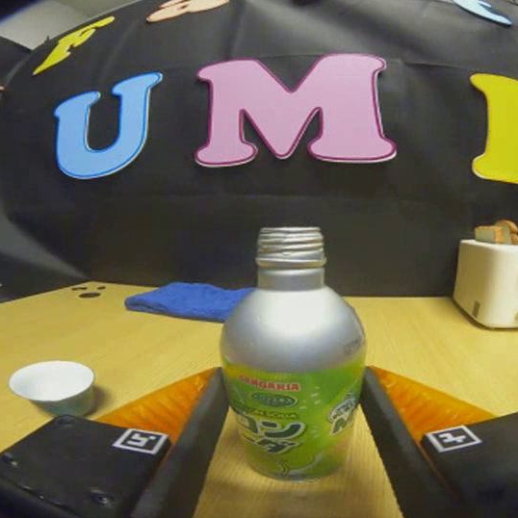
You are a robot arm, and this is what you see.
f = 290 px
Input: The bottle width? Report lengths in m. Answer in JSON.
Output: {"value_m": 0.060}
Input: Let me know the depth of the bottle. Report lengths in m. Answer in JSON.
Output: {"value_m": 0.108}
